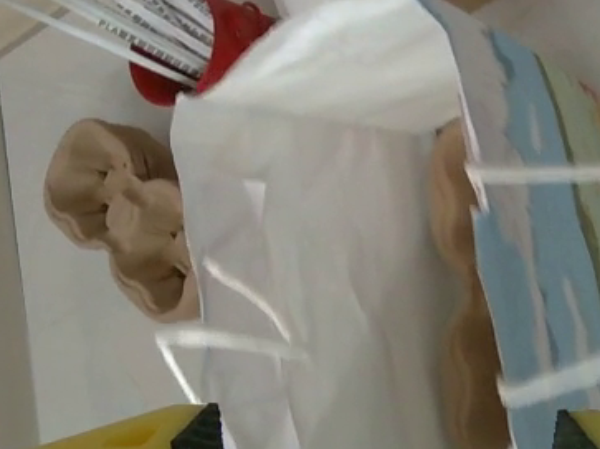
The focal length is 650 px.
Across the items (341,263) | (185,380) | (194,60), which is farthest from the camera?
(194,60)

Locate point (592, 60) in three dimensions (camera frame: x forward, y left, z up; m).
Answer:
(0.411, -0.195, 0.110)

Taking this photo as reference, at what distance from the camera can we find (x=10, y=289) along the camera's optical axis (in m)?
0.93

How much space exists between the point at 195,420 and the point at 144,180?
0.50 metres

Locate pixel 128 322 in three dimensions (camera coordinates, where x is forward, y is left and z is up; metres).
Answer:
(0.720, 0.180, -0.104)

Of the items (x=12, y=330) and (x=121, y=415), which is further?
(x=12, y=330)

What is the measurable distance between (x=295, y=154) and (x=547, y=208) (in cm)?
13.1

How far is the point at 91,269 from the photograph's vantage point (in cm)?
76.0

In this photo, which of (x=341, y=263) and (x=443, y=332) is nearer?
(x=341, y=263)

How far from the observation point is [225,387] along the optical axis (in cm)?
27.3

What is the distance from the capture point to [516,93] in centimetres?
25.3

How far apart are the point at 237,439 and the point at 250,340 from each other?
4.0 cm

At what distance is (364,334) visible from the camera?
0.34 m

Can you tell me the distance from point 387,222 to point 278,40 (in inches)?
6.22

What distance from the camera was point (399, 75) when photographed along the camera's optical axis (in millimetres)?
300

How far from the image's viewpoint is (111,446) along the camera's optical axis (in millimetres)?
80

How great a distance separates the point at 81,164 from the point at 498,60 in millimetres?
469

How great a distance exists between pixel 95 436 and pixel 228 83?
0.669ft

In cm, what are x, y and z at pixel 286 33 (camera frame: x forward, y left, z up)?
(24.2, 0.5, 7.1)

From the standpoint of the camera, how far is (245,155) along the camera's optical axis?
30.1cm

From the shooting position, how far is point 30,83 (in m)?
0.84

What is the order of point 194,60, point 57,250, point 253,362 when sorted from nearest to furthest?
point 253,362 → point 194,60 → point 57,250

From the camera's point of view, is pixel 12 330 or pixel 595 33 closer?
pixel 595 33
